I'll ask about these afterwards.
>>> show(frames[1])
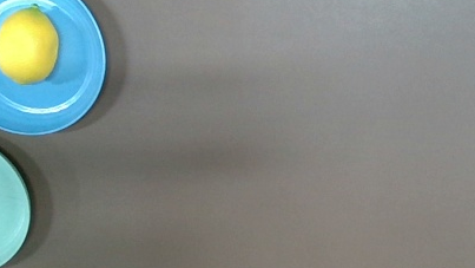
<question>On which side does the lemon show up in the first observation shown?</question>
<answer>left</answer>
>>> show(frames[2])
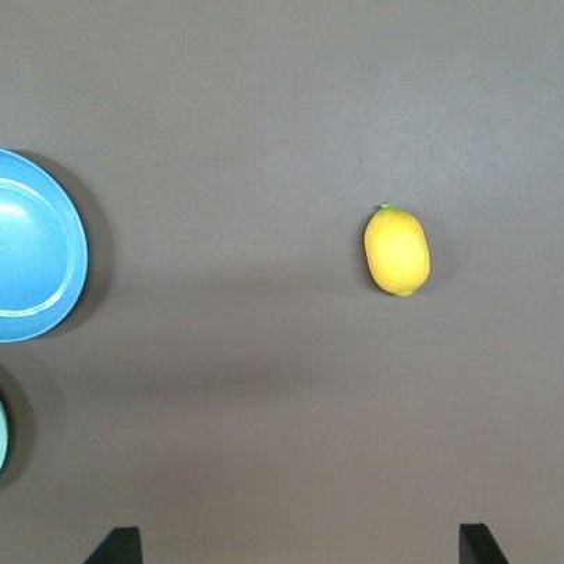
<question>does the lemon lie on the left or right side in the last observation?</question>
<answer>right</answer>
